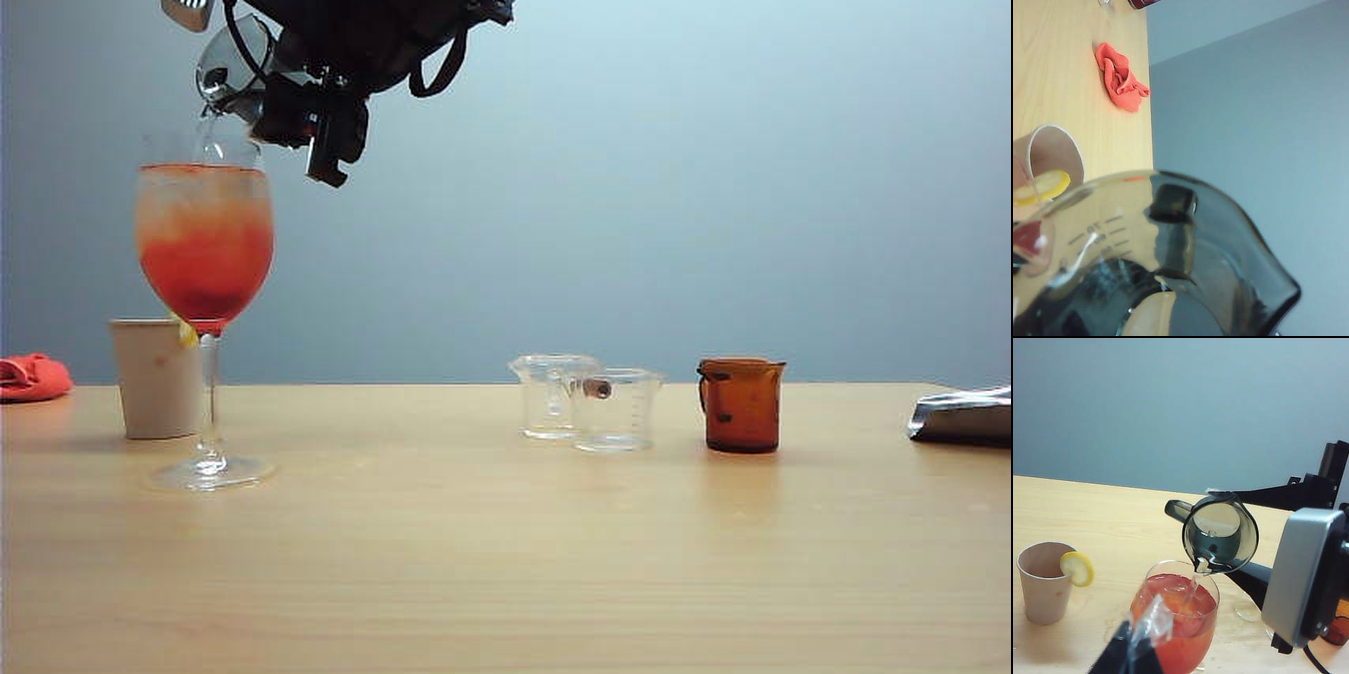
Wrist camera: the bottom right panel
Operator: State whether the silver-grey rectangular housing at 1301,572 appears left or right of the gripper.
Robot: Right.
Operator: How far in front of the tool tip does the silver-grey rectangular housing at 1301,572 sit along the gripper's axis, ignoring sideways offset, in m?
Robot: 0.062m.
